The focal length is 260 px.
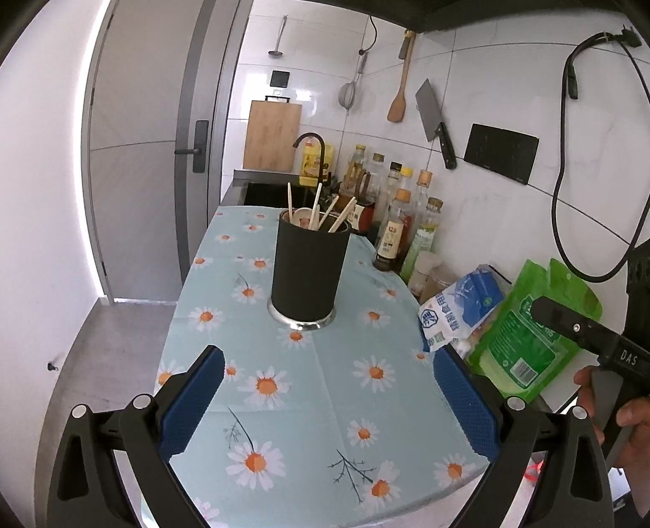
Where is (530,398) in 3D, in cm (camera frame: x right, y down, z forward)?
(30.6, 19.7, 25.9)

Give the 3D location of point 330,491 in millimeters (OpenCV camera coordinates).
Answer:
(4, 228, 189)

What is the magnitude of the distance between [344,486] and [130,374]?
1.41 meters

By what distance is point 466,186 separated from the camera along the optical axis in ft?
1.56

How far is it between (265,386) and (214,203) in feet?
4.07

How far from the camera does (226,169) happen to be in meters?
1.23

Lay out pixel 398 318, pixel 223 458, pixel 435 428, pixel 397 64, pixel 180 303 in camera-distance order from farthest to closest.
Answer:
pixel 397 64
pixel 398 318
pixel 180 303
pixel 435 428
pixel 223 458

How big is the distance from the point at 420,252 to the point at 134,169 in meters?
1.46

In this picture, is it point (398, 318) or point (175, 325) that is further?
point (398, 318)

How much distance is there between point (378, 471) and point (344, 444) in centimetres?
5.2

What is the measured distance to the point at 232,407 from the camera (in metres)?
0.26

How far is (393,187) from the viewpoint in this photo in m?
0.67

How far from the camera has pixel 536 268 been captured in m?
0.29

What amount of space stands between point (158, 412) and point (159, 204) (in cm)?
150.4

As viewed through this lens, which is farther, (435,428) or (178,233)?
(178,233)

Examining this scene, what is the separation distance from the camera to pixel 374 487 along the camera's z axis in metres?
0.20

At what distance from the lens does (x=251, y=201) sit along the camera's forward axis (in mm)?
1174

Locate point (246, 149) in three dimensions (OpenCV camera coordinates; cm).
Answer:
(-39.0, -57.1, 117.8)

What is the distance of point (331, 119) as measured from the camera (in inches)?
47.52

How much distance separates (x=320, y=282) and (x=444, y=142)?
43.3 centimetres

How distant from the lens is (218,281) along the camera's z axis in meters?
0.47

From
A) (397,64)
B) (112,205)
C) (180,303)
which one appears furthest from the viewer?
(112,205)

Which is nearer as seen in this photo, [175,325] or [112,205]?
[175,325]
